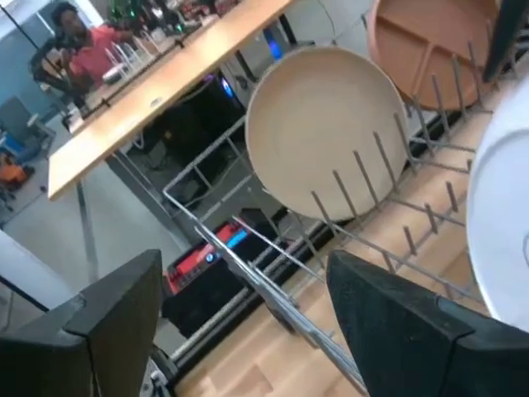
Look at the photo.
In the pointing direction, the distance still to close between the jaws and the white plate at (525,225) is eight centimetres.
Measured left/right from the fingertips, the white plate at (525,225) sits sixteen centimetres to the right.
